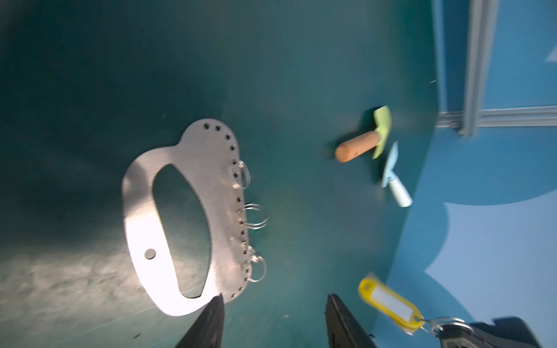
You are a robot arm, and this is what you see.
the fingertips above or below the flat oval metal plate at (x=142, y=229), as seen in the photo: Below.
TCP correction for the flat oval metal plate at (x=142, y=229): Left by 8.0 centimetres, up by 1.5 centimetres.
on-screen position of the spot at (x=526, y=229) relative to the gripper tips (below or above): Above.
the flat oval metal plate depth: 12.1 centimetres.
